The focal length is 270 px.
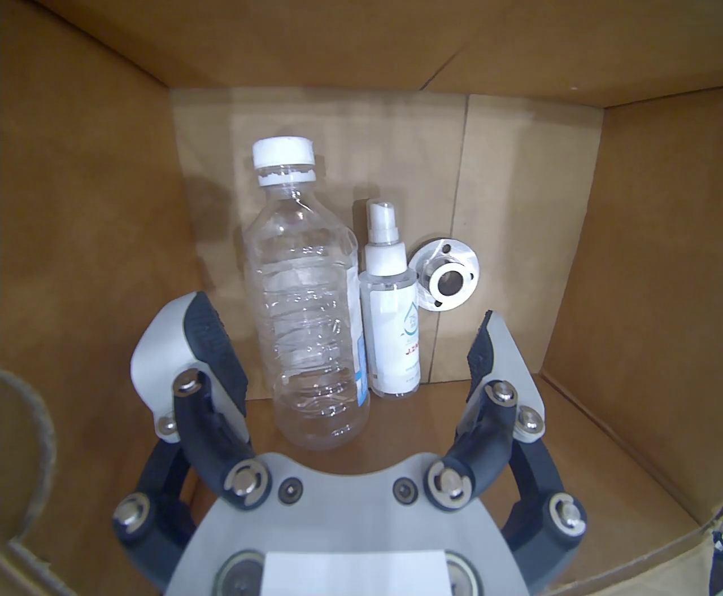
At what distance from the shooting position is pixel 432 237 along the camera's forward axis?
201mm

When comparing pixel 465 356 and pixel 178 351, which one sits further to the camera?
pixel 465 356

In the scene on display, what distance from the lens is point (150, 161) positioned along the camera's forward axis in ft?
0.444

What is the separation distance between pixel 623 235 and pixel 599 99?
9.1 centimetres

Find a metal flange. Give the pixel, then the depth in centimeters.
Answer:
[445,281], 19.9 centimeters

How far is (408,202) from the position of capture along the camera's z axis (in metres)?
0.190

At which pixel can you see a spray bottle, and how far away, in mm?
(393, 316), 178 mm

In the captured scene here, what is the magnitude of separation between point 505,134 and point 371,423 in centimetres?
23.0

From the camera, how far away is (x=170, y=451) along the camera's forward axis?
79 millimetres

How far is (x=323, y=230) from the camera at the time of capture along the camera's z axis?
143 mm

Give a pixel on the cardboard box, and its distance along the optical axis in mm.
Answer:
[84,226], 97 mm

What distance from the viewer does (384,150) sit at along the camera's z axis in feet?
0.578

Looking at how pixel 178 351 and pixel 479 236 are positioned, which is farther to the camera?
pixel 479 236

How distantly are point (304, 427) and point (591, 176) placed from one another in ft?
0.912

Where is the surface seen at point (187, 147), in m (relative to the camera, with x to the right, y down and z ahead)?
(-0.102, -0.095, 0.161)

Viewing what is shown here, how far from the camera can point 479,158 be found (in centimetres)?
18.3

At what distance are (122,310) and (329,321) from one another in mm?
98

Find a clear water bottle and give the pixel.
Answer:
[308, 316]

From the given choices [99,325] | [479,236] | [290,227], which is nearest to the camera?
[99,325]

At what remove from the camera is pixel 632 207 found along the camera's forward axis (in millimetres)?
165

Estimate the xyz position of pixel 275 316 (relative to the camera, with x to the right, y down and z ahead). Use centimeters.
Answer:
(-4.1, 0.9, 14.6)
